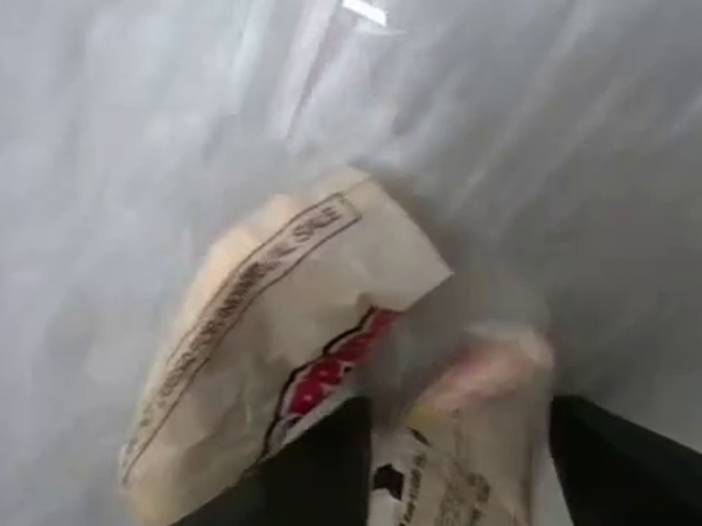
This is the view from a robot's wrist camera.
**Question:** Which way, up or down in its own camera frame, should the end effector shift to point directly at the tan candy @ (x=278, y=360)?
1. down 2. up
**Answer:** 2. up

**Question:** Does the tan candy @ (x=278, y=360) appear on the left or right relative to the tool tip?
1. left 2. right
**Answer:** 1. left

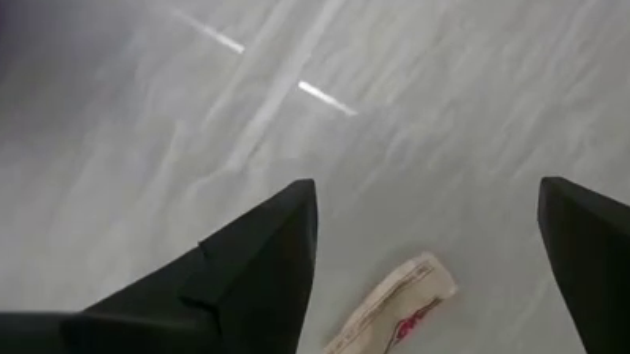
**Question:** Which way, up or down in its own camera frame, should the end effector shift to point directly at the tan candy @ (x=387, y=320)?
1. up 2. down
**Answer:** 2. down

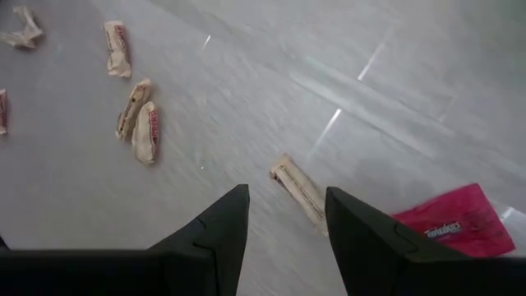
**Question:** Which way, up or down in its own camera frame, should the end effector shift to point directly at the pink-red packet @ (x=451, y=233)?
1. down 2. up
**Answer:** 1. down

